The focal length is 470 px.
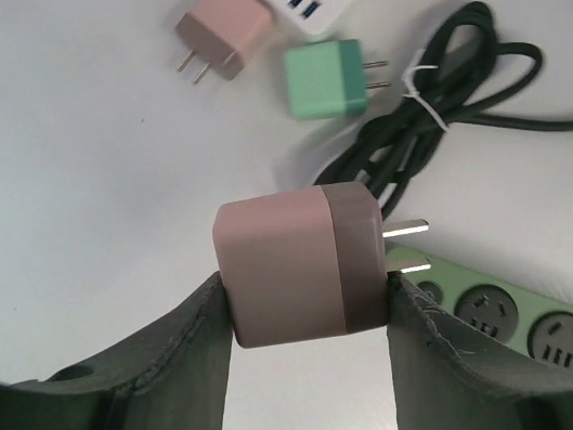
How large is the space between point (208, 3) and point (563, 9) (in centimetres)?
22.3

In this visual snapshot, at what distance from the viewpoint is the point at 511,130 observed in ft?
0.941

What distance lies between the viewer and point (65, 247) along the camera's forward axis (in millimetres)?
307

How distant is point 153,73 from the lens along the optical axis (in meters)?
0.307

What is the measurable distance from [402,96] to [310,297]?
0.203 metres

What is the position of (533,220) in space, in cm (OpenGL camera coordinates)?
(15.6, -0.3, -28.4)

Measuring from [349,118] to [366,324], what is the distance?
0.620ft

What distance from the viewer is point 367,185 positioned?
0.903 feet

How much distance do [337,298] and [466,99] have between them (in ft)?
0.639

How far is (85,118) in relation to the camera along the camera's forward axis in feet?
1.014

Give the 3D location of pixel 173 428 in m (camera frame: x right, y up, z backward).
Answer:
(-0.019, -0.035, -0.077)

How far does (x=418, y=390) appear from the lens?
9.2 cm

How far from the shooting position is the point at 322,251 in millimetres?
124

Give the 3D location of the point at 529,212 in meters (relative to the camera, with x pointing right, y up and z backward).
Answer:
(0.153, 0.001, -0.284)

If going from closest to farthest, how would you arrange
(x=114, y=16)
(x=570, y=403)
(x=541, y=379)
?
(x=570, y=403) → (x=541, y=379) → (x=114, y=16)

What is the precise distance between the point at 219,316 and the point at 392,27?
244 millimetres

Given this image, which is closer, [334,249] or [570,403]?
[570,403]

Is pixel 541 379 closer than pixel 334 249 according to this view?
Yes

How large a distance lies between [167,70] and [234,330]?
0.222 metres

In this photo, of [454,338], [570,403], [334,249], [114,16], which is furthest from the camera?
[114,16]

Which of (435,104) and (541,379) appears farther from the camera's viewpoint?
(435,104)

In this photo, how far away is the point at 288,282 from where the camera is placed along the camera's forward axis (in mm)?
127

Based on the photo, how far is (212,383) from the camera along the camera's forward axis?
107 mm
